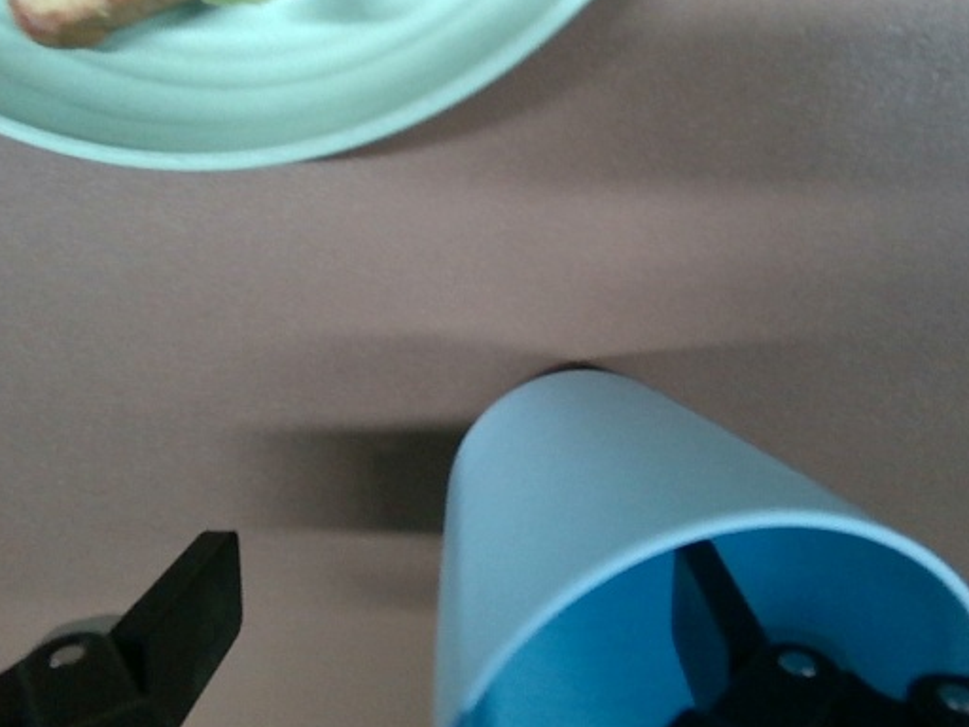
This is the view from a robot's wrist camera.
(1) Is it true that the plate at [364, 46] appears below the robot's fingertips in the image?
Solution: Nope.
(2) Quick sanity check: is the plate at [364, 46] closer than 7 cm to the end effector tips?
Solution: Nope.
